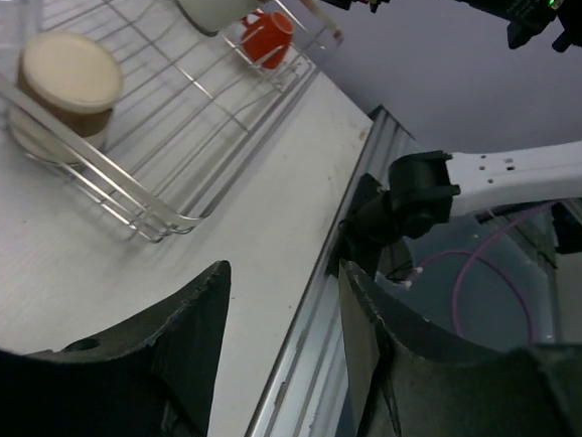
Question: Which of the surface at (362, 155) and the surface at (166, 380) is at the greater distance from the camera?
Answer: the surface at (362, 155)

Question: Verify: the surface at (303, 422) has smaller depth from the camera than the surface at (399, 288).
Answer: yes

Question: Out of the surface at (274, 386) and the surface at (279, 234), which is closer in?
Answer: the surface at (274, 386)

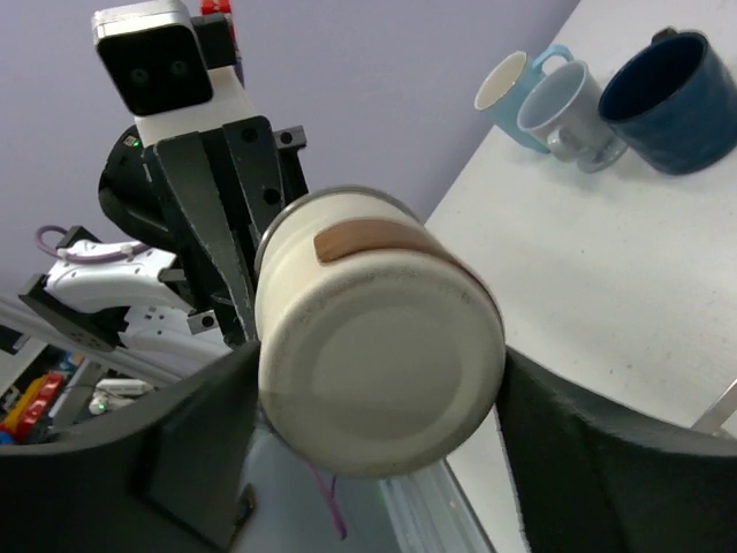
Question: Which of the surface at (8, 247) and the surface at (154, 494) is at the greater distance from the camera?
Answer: the surface at (8, 247)

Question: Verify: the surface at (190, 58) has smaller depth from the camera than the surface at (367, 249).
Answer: no

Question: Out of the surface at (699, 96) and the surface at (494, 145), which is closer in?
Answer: the surface at (699, 96)

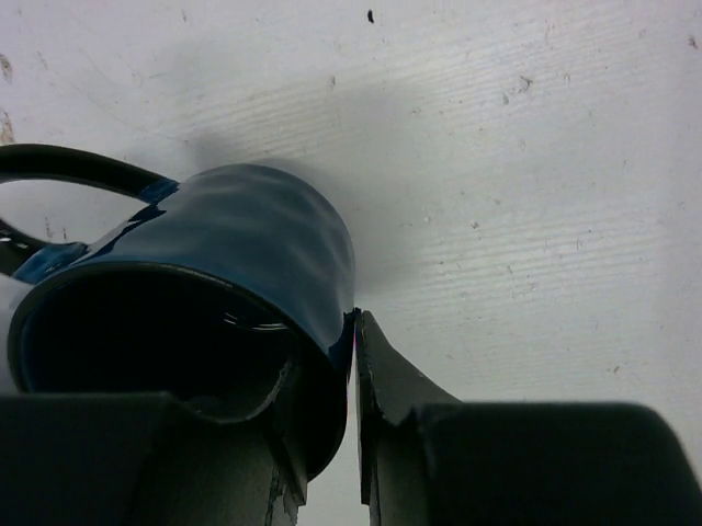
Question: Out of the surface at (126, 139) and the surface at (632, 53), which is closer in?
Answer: the surface at (632, 53)

